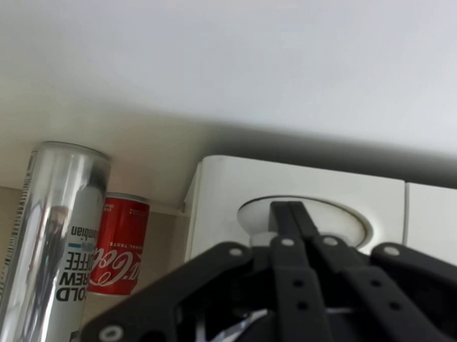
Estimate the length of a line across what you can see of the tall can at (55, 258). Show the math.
Physical span ≈ 5.2 cm
Endpoints: (10, 248), (90, 266)
Span in pixels = √((90 − 10)² + (266 − 248)²) = 82 px
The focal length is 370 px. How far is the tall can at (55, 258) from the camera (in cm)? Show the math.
Depth = focal length × physical span / span in pixels = 370 × 5.2 / 82 = 23.5 cm
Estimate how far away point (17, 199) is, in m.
0.510
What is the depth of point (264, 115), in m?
0.166
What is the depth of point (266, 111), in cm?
16.2
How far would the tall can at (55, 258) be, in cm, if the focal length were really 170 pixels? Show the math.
Depth = focal length × physical span / span in pixels = 170 × 5.2 / 82 = 10.8 cm
